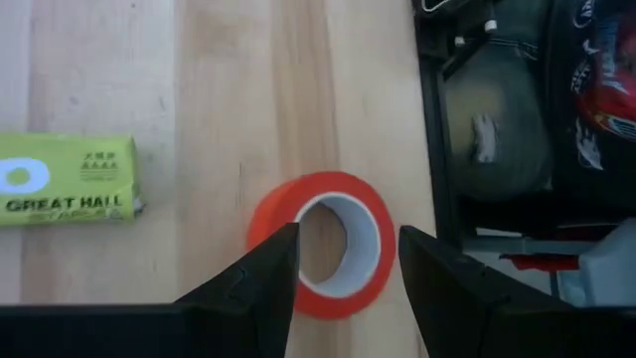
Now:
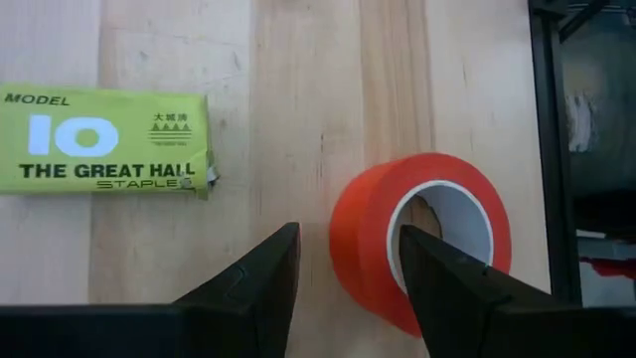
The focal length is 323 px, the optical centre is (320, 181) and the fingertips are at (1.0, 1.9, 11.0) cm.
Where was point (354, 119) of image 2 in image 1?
[269, 150]
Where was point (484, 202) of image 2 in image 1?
[371, 213]
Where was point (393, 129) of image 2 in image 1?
[302, 155]
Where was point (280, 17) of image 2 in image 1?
[202, 62]
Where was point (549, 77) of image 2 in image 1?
[435, 108]
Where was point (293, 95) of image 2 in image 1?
[215, 130]
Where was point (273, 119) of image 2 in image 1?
[196, 152]
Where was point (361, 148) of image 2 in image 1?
[275, 173]
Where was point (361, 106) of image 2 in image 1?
[275, 138]
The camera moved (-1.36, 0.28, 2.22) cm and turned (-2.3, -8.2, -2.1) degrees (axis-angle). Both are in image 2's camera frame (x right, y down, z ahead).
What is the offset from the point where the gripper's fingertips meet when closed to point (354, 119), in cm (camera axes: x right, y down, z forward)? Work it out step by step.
Same point in image 1: (269, 150)
Lens distortion: small
With the camera's turn undone = (269, 150) rotated by (2.3, 8.2, 2.1) degrees = (317, 136)
Shift in x = 317 - 354 = -37 px
Pixels from centre = 317 - 320 = -3 px
Depth = (focal length × move right - pixels from centre × move ahead) / shift = (323 × (-1.36) - (-3) × 2.22) / (-37) = (-439.28 - (-6.66)) / (-37) = -432.62 / (-37) = 11.7 cm
Right of the camera = (x - centre x) × depth / focal length = (354 - 320) × 11.7 / 323 = 1.2 cm
Down from the camera = (y - centre y) × depth / focal length = (119 - 181) × 11.7 / 323 = -2.2 cm
Offset = (right, down, depth) - fingertips = (1.2, -2.2, 11.7) - (1.0, 1.9, 11.0) = (0.2, -4.1, 0.7) cm
Between the fingers? no
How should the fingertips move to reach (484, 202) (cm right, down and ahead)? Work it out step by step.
Same point in image 1: (371, 213)
Lens distortion: small
With the camera's turn undone = (371, 213) rotated by (2.3, 8.2, 2.1) degrees = (419, 204)
Shift in x = 419 - 484 = -65 px
Pixels from centre = 419 - 320 = 99 px
Depth = (focal length × move right - pixels from centre × move ahead) / shift = (323 × (-1.36) - 99 × 2.22) / (-65) = (-439.28 - 219.78) / (-65) = -659.06 / (-65) = 10.1 cm
Right of the camera = (x - centre x) × depth / focal length = (484 - 320) × 10.1 / 323 = 5.1 cm
Down from the camera = (y - centre y) × depth / focal length = (202 - 181) × 10.1 / 323 = 0.7 cm
Offset = (right, down, depth) - fingertips = (5.1, 0.7, 10.1) - (1.0, 1.9, 11.0) = (4.1, -1.2, -0.9) cm
Between the fingers? maybe
